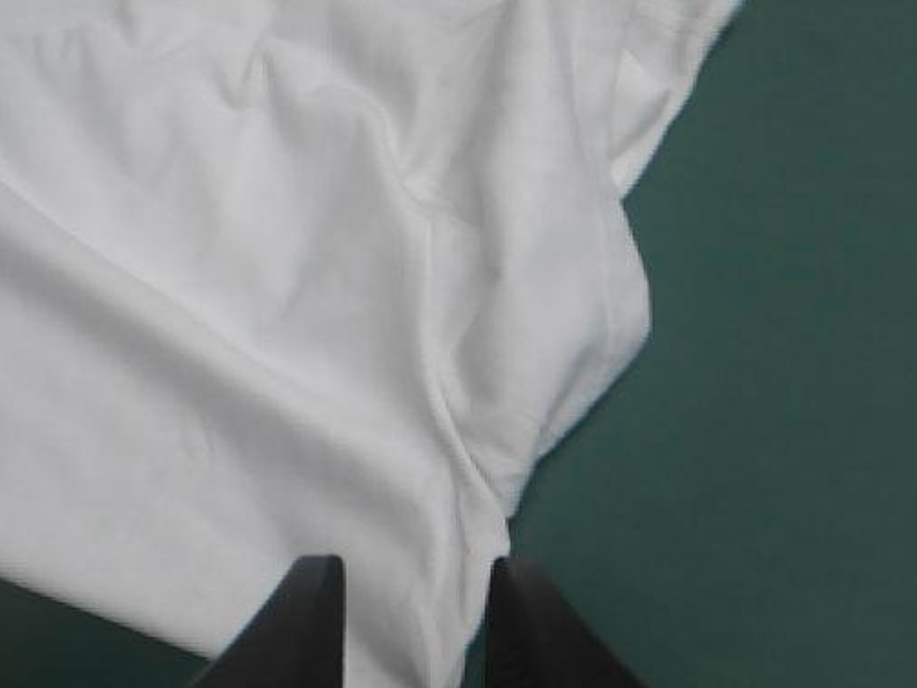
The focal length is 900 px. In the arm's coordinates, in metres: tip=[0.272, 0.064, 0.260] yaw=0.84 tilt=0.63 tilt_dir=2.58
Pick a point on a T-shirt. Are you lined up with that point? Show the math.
T-shirt: at (217, 285)
Going straight down, the gripper lands at: (467, 624)
Error right in the image ≈ -0.093 m
Error up in the image ≈ 0.120 m
Image right, in the arm's axes = (cos(yaw), sin(yaw)) = (cos(0.84), sin(0.84)) = (0.667, 0.745)
Image up, in the arm's axes = (-sin(yaw), cos(yaw)) = (-0.745, 0.667)
Move = error right × image right + error up × image up = -0.093 × (0.667, 0.745) + 0.120 × (-0.745, 0.667) = (-0.151, 0.011) m
Goal = tip + move = (0.272, 0.064) + (-0.151, 0.011) = (0.121, 0.075) m
Length of the move = √((-0.151)² + 0.011²) = 0.151 m
Lined up (within 0.02 m)? 0.151 ≥ 0.02, so no
